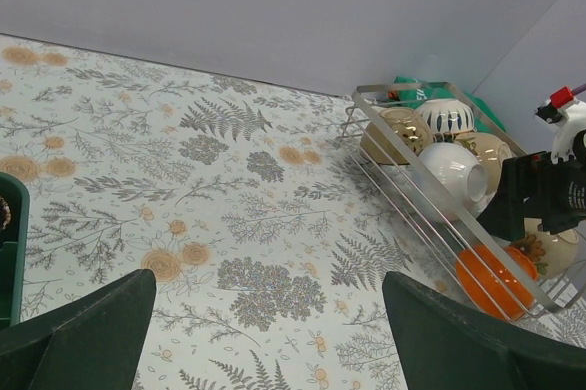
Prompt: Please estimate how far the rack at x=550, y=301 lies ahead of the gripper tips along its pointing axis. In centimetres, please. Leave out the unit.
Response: 14.1

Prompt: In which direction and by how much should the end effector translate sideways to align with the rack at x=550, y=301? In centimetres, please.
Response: right by 31.6

